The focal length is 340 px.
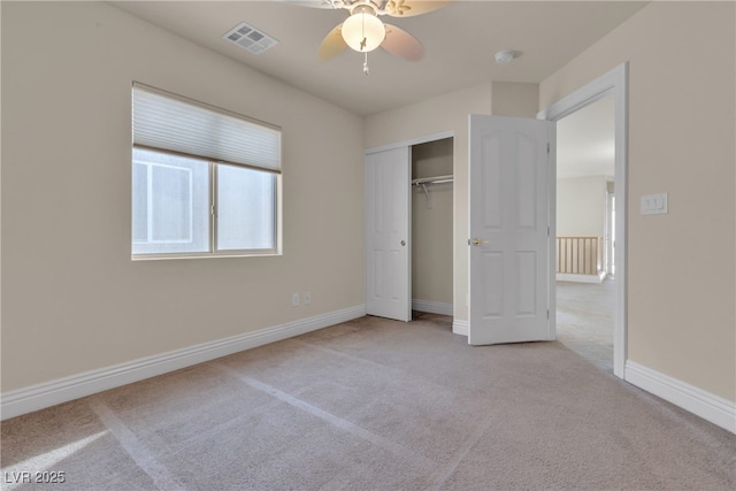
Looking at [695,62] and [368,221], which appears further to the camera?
[368,221]

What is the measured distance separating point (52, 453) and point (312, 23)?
2803mm

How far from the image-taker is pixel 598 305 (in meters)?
4.87

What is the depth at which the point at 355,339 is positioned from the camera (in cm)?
324

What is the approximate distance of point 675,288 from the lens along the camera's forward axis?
1.98 m

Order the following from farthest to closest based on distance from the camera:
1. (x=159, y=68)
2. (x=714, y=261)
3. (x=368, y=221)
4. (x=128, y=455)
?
(x=368, y=221)
(x=159, y=68)
(x=714, y=261)
(x=128, y=455)

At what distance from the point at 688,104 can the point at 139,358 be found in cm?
374

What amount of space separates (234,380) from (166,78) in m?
2.21

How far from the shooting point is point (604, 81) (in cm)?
247

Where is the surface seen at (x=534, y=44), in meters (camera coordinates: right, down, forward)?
(1.29, -1.56, 2.62)

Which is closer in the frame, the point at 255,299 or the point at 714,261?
the point at 714,261

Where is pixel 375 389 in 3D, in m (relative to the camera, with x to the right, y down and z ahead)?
(0.05, 0.93, 2.17)

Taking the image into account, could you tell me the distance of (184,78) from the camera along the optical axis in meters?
2.55

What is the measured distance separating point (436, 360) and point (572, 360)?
42.1 inches

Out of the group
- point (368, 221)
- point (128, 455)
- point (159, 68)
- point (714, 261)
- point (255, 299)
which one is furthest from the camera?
point (368, 221)

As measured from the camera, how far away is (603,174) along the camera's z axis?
7758 millimetres

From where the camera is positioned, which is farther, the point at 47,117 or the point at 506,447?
the point at 47,117

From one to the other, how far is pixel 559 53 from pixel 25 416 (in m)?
4.32

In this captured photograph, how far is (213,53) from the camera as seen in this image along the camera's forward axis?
2721 millimetres

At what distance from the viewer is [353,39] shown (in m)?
1.70

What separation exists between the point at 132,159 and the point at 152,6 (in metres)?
0.99

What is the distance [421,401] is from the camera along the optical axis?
6.54ft

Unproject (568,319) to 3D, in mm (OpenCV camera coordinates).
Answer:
(2431, 892, 4082)
